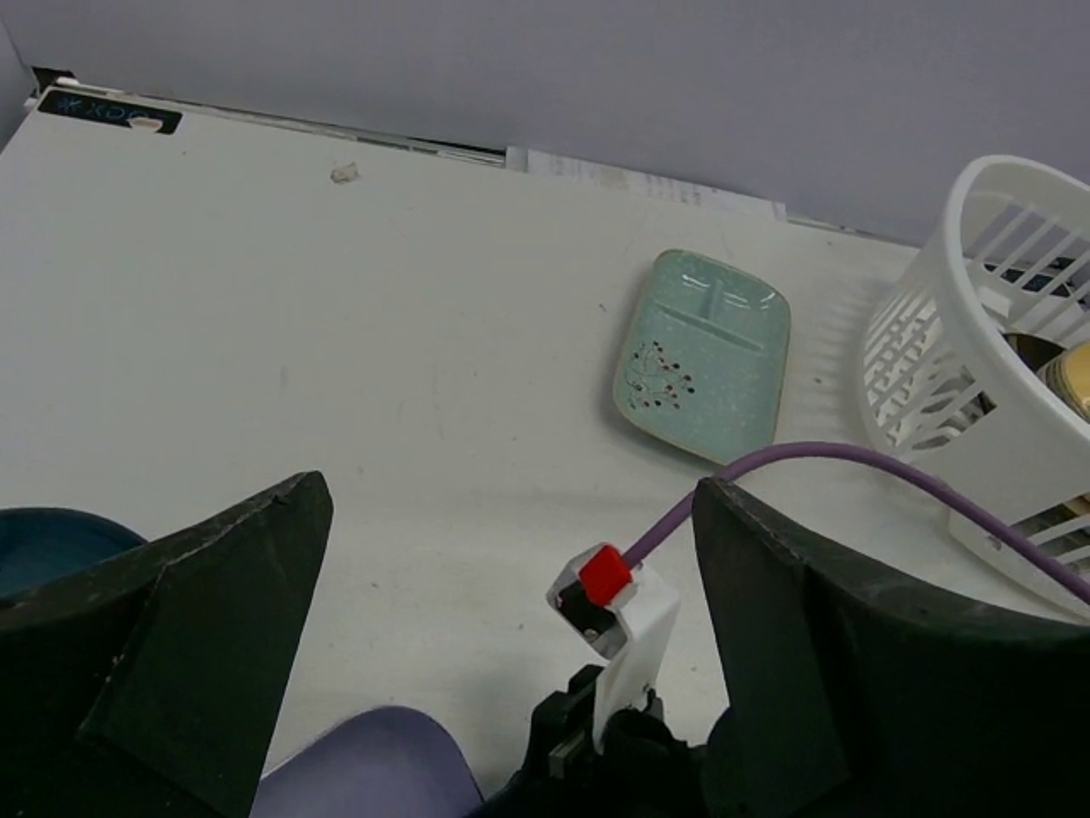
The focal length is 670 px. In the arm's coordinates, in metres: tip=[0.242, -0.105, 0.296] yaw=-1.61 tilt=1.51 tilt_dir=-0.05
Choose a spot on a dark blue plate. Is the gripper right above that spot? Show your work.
Dark blue plate: pixel (46, 544)
Where the gripper would land: (402, 718)
Gap right in the picture ≈ -0.203 m
Gap up in the picture ≈ 0.079 m
Picture right, in the arm's axes = (cos(yaw), sin(yaw)) = (cos(-1.61), sin(-1.61)) = (-0.039, -0.999)
Picture up, in the arm's axes = (-sin(yaw), cos(yaw)) = (0.999, -0.039)
Move = gap right × picture right + gap up × picture up = -0.203 × (-0.039, -0.999) + 0.079 × (0.999, -0.039) = (0.087, 0.200) m
Target = tip + move = (0.242, -0.105) + (0.087, 0.200) = (0.329, 0.095) m
Length of the move = √(0.087² + 0.200²) = 0.218 m
Lined up (within 0.02 m)? 0.218 ≥ 0.02, so no
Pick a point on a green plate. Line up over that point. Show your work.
Green plate: pixel (699, 384)
Where the gripper would land: (402, 718)
Gap right in the picture ≈ 0.211 m
Gap up in the picture ≈ 0.272 m
Picture right, in the arm's axes = (cos(yaw), sin(yaw)) = (cos(-1.61), sin(-1.61)) = (-0.039, -0.999)
Picture up, in the arm's axes = (-sin(yaw), cos(yaw)) = (0.999, -0.039)
Move = gap right × picture right + gap up × picture up = 0.211 × (-0.039, -0.999) + 0.272 × (0.999, -0.039) = (0.263, -0.221) m
Target = tip + move = (0.242, -0.105) + (0.263, -0.221) = (0.505, -0.326) m
Length of the move = √(0.263² + (-0.221)²) = 0.344 m
Lined up to begin with (within 0.02 m)? 0.344 ≥ 0.02, so no
